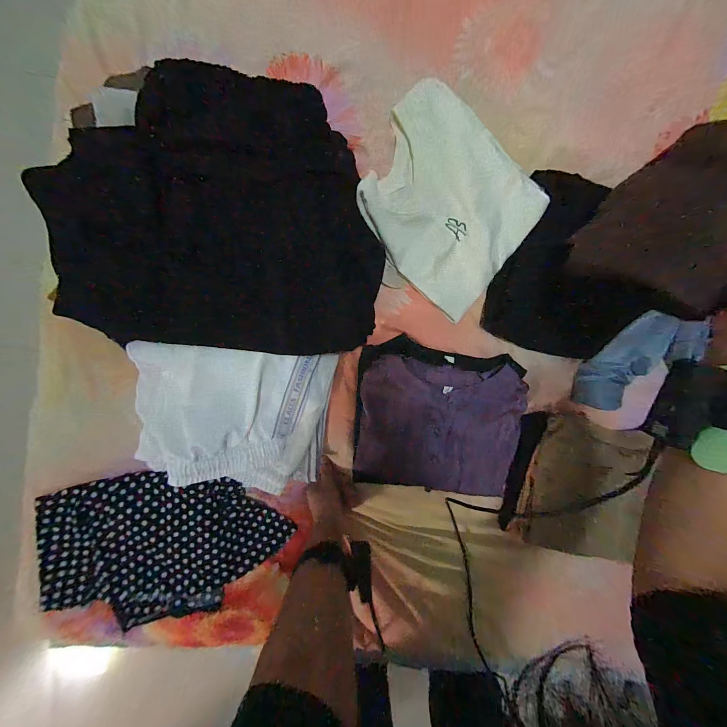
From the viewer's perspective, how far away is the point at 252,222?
1.290ft

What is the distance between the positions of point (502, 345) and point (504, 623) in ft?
1.544

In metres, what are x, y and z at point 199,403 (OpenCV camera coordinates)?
(-0.225, 0.056, 0.436)

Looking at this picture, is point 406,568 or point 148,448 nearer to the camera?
point 148,448

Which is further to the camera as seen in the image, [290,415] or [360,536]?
[360,536]

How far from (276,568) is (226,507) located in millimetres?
131

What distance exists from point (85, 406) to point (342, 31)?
624 millimetres

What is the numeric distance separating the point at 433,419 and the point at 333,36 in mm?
544

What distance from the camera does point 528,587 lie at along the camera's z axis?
54.7 centimetres

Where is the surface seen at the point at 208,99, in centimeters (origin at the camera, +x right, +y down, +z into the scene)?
(-15.8, -26.8, 32.3)

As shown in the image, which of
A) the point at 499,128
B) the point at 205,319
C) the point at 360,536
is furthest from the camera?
the point at 360,536

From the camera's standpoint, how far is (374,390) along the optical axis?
18.79 inches

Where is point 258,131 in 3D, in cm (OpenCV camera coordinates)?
(-11.6, -25.5, 35.0)

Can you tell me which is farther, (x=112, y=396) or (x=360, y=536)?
(x=360, y=536)

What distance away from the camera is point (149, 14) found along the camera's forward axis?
1.352 ft

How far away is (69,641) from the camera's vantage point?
1.560ft

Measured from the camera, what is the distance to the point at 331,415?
1.683ft

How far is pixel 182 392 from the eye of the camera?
43.6 centimetres

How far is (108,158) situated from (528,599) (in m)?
0.853

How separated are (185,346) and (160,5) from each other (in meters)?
0.442

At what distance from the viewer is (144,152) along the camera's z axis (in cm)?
33.4

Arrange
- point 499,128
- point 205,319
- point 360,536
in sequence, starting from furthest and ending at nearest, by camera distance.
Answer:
point 360,536 > point 499,128 > point 205,319

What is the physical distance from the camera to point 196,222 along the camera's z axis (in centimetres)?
37.9
